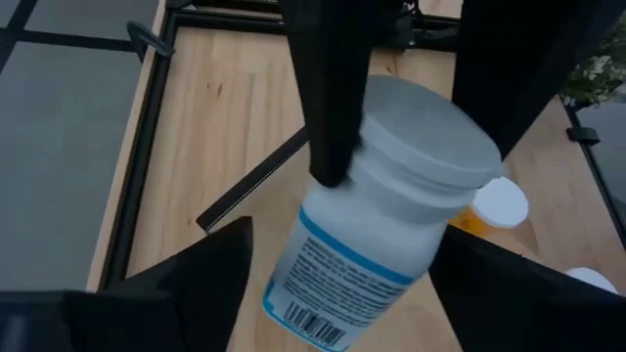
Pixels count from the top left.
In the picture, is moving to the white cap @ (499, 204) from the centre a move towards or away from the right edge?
Towards

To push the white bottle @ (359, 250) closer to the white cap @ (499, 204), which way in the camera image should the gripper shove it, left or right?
Right

